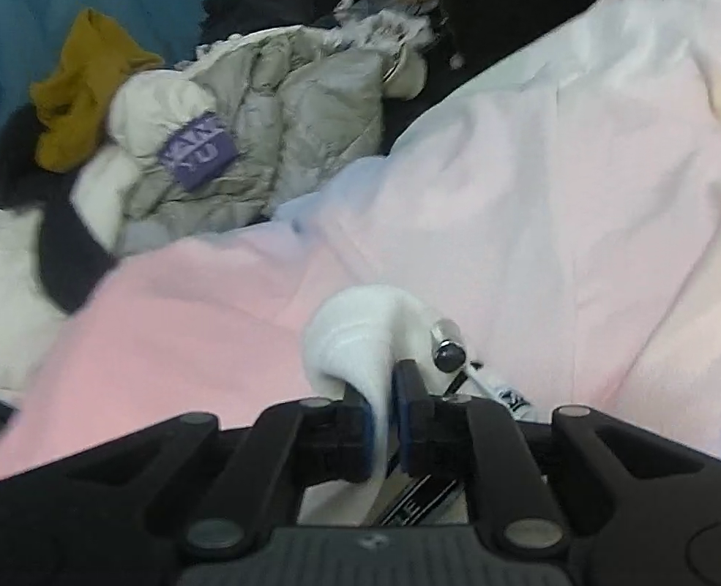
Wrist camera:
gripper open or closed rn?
closed, pinching white cloth
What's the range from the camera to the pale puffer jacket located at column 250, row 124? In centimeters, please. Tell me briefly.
Estimated at 73.6 centimetres.
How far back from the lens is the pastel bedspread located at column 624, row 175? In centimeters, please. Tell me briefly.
It's about 23.7 centimetres away.
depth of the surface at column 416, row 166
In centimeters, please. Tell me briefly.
It's roughly 29.1 centimetres from the lens.
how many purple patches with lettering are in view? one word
One
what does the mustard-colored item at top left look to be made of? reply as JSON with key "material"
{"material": "fabric"}
